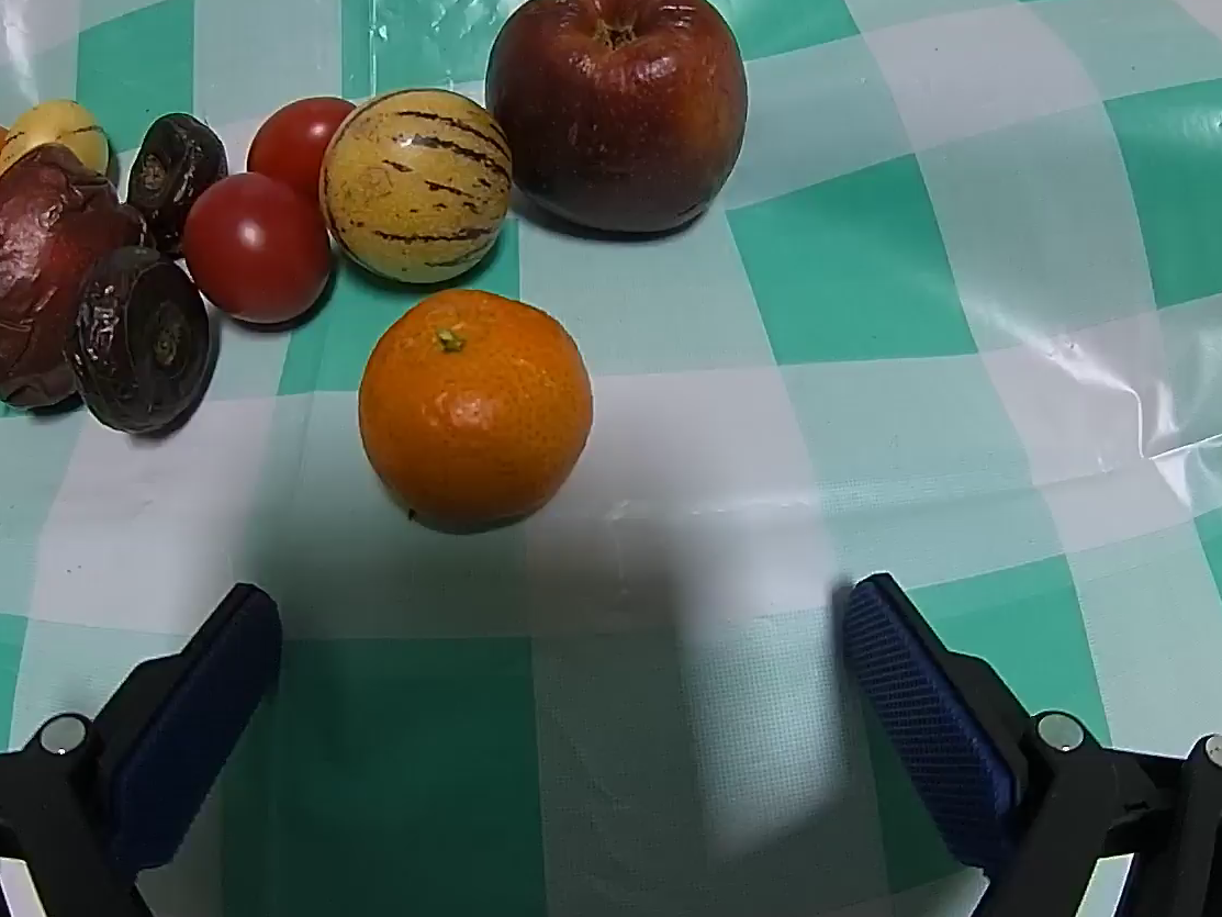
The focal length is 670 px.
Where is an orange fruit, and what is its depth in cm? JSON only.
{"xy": [471, 390], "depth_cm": 10.3}
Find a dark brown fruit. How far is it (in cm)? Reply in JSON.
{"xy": [142, 331], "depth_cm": 11.8}
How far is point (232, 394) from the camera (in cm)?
14.3
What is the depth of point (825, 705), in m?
0.10
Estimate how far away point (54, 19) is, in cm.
17.6
